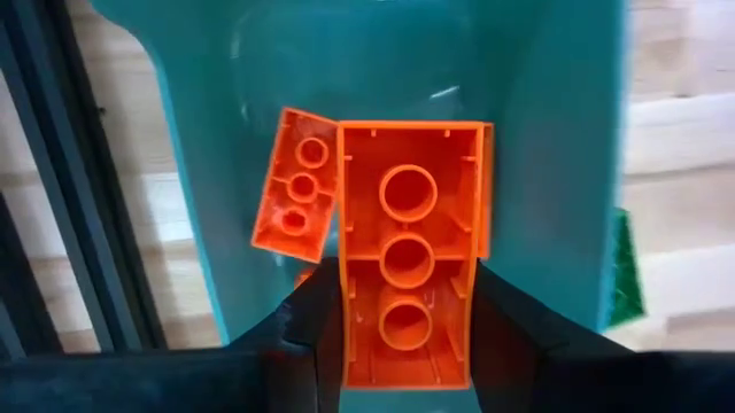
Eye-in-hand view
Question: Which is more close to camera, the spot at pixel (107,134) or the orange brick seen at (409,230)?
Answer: The orange brick seen at (409,230)

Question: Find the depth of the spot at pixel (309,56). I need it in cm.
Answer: 17.0 cm

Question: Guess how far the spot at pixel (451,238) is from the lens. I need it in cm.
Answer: 8.7 cm

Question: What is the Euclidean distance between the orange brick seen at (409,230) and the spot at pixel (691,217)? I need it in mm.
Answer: 218 mm

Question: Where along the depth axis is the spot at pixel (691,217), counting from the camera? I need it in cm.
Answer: 21.2 cm

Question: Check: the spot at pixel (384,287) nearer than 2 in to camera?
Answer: Nope

